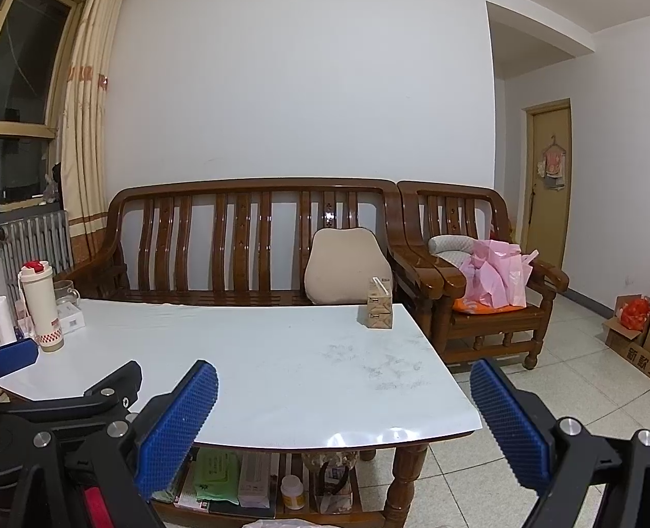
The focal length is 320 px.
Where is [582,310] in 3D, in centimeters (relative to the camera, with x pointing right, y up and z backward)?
(209.8, -36.6, -193.8)

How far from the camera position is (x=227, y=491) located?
519 millimetres

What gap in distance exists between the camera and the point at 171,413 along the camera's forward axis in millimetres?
85

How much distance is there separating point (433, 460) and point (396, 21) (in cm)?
218.9

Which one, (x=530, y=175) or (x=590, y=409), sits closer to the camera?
(x=590, y=409)

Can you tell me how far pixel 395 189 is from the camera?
1.61m

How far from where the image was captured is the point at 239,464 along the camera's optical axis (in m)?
0.60

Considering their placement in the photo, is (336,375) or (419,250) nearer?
(336,375)

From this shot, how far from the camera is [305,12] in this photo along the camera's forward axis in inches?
55.94

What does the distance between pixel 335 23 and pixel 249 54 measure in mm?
526

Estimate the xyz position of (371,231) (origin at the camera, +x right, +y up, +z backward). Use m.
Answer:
(0.237, 0.169, -1.616)

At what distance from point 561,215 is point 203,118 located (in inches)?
121.50

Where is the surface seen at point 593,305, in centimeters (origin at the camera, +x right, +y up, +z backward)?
(221.2, -33.0, -190.6)

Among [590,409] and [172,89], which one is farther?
[172,89]

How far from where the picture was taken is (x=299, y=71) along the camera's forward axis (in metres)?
1.52

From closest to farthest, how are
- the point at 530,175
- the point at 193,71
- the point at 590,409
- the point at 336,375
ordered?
the point at 336,375 < the point at 590,409 < the point at 193,71 < the point at 530,175

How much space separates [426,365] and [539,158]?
3.31m

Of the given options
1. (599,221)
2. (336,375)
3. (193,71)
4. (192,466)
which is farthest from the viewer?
(599,221)

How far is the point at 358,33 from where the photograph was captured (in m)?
1.47

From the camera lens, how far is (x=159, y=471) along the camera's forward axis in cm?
7.0

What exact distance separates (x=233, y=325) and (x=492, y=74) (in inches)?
80.70

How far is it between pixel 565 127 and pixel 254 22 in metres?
2.83

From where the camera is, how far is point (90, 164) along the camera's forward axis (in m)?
1.31
